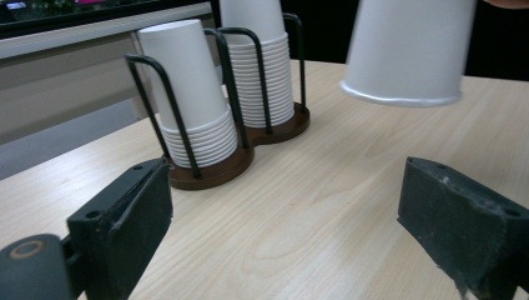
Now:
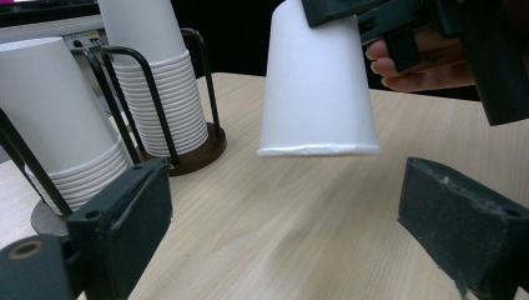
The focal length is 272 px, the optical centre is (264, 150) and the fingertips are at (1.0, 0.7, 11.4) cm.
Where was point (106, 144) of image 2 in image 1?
[220, 110]
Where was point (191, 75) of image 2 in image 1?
[286, 56]
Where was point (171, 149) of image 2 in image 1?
[267, 120]
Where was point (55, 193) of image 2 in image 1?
[187, 146]
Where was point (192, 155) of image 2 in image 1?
[283, 127]
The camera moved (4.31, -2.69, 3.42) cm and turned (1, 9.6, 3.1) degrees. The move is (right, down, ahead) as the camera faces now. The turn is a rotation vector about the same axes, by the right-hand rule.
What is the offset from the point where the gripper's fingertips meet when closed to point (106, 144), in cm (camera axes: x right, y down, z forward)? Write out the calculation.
Match in image 1: (220, 110)
Lens distortion: small
Without the rotation = (220, 110) rotated by (-1, -9.6, -3.1) degrees = (170, 117)
Parallax in x = 170 - 106 = 64 px
Pixels from centre = 170 - 264 = -94 px
Depth = (focal length * move right - pixels from centre * move ahead) / parallax = (272 * 4.31 - (-94) * 3.42) / 64 = (1172.32 - (-321.48)) / 64 = 1493.8 / 64 = 23.3 cm
Right of the camera ~ -13.7 cm
Down from the camera ~ -0.5 cm
Offset = (right, down, depth) - fingertips = (-13.7, -0.5, 23.3) - (1.0, 0.7, 11.4) = (-14.7, -1.2, 11.9) cm
Would closing now pinch that exact spot? no
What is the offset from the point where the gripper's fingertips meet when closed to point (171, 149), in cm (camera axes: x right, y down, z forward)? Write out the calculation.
Match in image 1: (267, 120)
Lens distortion: small
Without the rotation = (267, 120) rotated by (-1, -9.6, -3.1) degrees = (220, 126)
Parallax in x = 220 - 171 = 49 px
Pixels from centre = 220 - 264 = -44 px
Depth = (focal length * move right - pixels from centre * move ahead) / parallax = (272 * 4.31 - (-44) * 3.42) / 49 = (1172.32 - (-150.48)) / 49 = 1322.8 / 49 = 27.0 cm
Right of the camera = (x - centre x) * depth / focal length = (171 - 264) * 27.0 / 272 = -9.2 cm
Down from the camera = (y - centre y) * depth / focal length = (149 - 150) * 27.0 / 272 = -0.1 cm
Offset = (right, down, depth) - fingertips = (-9.2, -0.1, 27.0) - (1.0, 0.7, 11.4) = (-10.2, -0.8, 15.6) cm
Would closing now pinch that exact spot? no
